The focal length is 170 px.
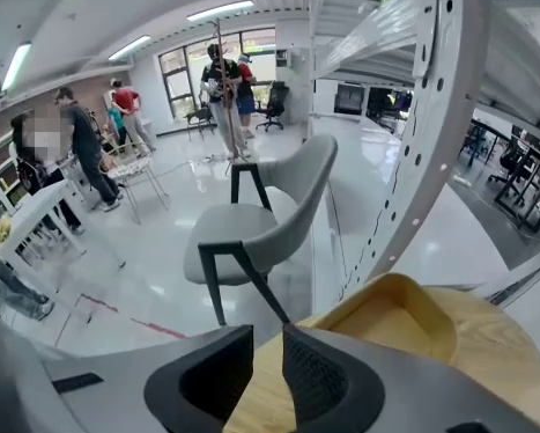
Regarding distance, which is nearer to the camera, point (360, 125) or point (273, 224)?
point (273, 224)

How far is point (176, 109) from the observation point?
3.869 meters

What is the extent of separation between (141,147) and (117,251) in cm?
308.7

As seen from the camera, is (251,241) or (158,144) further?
(158,144)

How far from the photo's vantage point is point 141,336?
718mm

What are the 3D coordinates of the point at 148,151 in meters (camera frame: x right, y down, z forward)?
(-2.611, -1.469, 3.300)

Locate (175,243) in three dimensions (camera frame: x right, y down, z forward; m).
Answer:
(-0.746, 0.201, 1.264)

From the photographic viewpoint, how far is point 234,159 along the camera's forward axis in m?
2.355

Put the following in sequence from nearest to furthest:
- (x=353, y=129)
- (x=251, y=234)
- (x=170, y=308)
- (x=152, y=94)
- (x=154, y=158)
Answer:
(x=251, y=234)
(x=170, y=308)
(x=353, y=129)
(x=154, y=158)
(x=152, y=94)

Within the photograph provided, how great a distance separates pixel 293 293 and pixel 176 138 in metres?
4.404

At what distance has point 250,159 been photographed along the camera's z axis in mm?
2439

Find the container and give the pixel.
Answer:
(402, 314)

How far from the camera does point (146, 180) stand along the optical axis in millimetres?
2196

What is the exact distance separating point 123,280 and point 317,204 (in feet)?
4.593

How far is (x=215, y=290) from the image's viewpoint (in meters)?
0.542

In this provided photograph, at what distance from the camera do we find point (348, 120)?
1.361 m

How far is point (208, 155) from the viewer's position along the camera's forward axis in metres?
2.627

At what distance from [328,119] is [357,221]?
1270 millimetres
